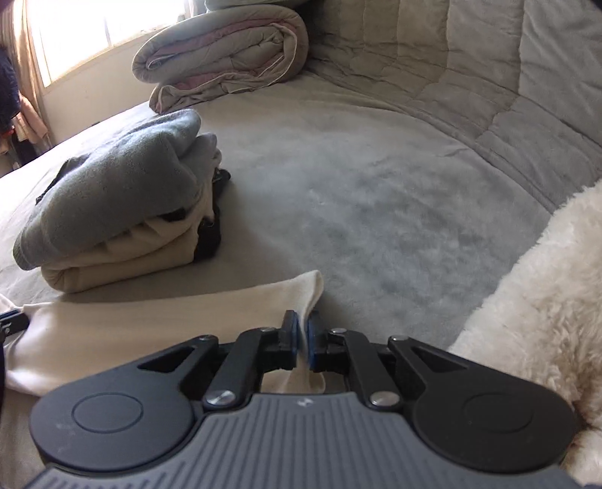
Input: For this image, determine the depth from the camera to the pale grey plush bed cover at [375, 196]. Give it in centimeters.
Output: 23.8 centimeters.
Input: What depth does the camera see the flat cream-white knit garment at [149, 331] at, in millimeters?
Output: 156 millimeters.
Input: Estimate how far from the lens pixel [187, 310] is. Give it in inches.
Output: 6.5 inches.
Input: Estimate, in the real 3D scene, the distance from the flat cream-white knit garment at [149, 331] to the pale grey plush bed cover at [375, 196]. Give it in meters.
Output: 0.208 meters.
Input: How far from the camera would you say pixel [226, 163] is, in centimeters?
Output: 33.7 centimeters.
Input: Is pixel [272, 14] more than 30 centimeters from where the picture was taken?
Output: Yep.
